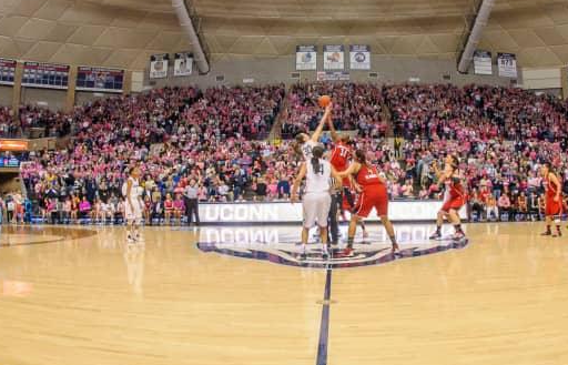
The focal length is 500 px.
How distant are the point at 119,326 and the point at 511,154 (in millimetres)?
24165

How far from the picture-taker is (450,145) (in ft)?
82.2

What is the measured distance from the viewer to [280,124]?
3142 centimetres

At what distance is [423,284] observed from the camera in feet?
17.7

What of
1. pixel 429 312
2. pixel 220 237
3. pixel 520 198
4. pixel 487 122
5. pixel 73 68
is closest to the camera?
pixel 429 312

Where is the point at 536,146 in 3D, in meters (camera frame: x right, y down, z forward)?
(13.73, -1.92, 25.91)

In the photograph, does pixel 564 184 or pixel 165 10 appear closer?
pixel 564 184

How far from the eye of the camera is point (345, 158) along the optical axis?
927cm

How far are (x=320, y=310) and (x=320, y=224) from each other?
389 cm

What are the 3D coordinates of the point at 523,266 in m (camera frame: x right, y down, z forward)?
(3.26, 1.15, 6.59)

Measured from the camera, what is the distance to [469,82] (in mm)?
33902

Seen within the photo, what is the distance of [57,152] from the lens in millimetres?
31677

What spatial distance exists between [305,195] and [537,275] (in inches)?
139

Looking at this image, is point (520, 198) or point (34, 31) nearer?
point (520, 198)

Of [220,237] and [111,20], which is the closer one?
[220,237]

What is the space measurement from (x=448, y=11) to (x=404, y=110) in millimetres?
7723

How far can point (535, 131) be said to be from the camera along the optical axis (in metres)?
28.2

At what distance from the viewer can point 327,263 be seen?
7.16 metres

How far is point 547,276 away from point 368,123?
76.2 feet

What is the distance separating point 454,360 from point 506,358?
1.01 ft

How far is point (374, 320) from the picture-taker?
3.93m

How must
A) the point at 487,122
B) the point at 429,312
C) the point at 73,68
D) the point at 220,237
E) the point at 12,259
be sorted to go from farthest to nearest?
the point at 73,68
the point at 487,122
the point at 220,237
the point at 12,259
the point at 429,312

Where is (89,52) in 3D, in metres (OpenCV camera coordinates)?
(-13.30, -8.99, 35.22)
